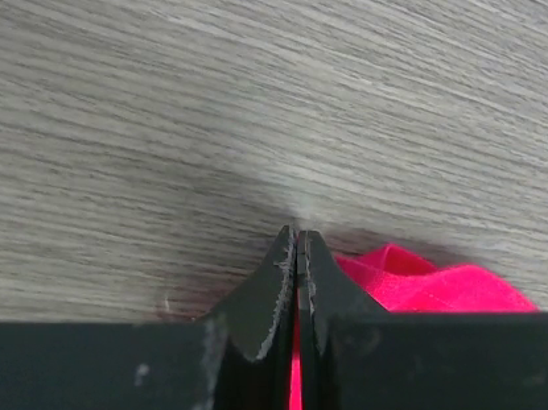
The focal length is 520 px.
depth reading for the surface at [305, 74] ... 147 mm
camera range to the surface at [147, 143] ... 137 mm
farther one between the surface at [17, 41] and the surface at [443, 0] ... the surface at [443, 0]
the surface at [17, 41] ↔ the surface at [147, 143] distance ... 38 mm
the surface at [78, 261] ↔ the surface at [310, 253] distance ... 60 mm
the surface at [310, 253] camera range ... 123 mm
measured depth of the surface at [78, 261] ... 136 mm
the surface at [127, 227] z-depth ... 139 mm
